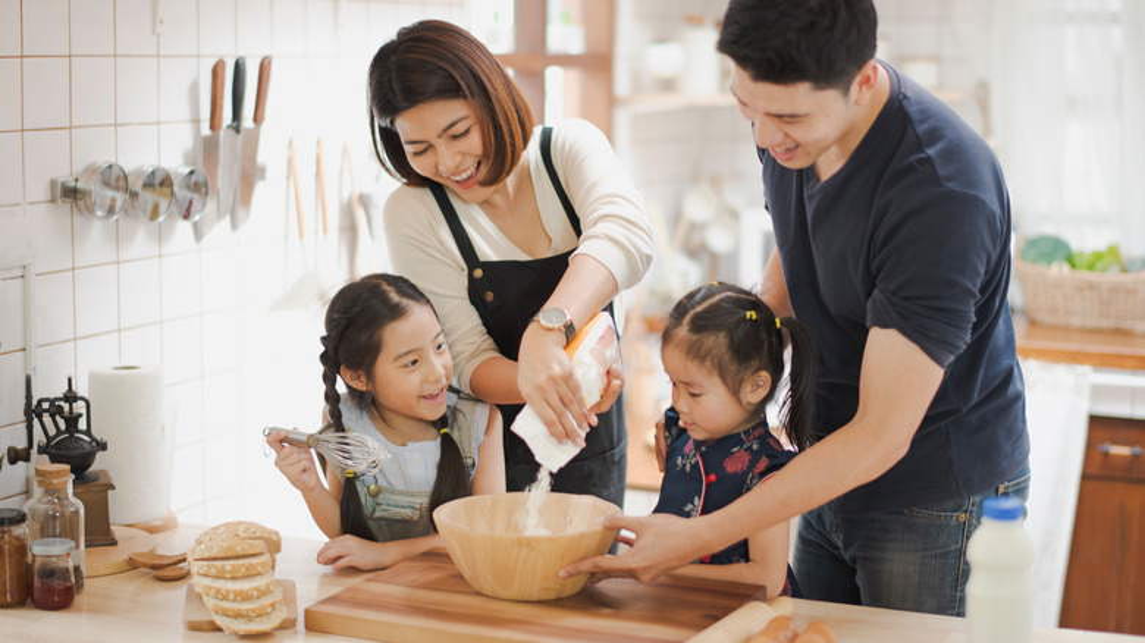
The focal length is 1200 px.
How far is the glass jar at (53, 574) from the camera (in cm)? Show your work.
Edges: (52, 537), (53, 610)
True size ≈ 9.2 cm
Size in the image = √((53 − 52)² + (610 − 537)²) = 73 px
Depth = focal length × true size / size in the image = 1200 × 9.2 / 73 = 151.2 cm
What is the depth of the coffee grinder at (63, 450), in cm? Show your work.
Edges: (82, 394), (87, 546)
True size ≈ 22.3 cm
Size in the image = √((87 − 82)² + (546 − 394)²) = 152 px
Depth = focal length × true size / size in the image = 1200 × 22.3 / 152 = 176.1 cm
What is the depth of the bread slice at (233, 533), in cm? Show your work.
Edges: (196, 538), (281, 548)
True size ≈ 11.4 cm
Size in the image = √((281 − 196)² + (548 − 538)²) = 86 px
Depth = focal length × true size / size in the image = 1200 × 11.4 / 86 = 159.1 cm
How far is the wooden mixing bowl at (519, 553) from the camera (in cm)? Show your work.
Edges: (438, 534), (615, 534)
True size ≈ 21.0 cm
Size in the image = 615 − 438 = 177 px
Depth = focal length × true size / size in the image = 1200 × 21.0 / 177 = 142.4 cm
